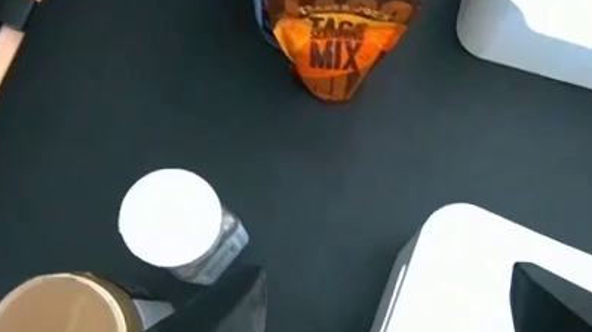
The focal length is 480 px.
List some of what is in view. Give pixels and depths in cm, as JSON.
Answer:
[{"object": "tub", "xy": [52, 326], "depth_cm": 19.3}, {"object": "white-capped jar", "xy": [168, 217], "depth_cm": 21.4}]

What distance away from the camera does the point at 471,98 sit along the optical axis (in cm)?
35.2

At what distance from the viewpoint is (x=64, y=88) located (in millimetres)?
346

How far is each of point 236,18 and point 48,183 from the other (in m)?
0.173

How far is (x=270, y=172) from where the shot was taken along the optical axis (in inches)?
13.11

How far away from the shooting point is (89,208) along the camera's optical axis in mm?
324

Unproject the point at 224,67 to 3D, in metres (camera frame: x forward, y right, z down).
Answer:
(0.354, -0.050, -0.069)

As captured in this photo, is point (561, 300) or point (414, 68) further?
point (414, 68)

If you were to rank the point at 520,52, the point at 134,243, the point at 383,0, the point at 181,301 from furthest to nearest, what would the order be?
the point at 520,52
the point at 181,301
the point at 383,0
the point at 134,243

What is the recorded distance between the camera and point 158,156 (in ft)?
1.098

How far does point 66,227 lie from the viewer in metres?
0.320

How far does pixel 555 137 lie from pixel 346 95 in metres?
0.159

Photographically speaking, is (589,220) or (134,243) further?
(589,220)

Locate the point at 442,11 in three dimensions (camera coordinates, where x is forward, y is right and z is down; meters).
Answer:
(0.371, 0.113, -0.118)

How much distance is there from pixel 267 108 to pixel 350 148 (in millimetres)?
65

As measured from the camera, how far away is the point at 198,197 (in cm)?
21.7

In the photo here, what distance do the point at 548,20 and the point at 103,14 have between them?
303mm

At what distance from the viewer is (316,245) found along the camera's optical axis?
32.0 cm
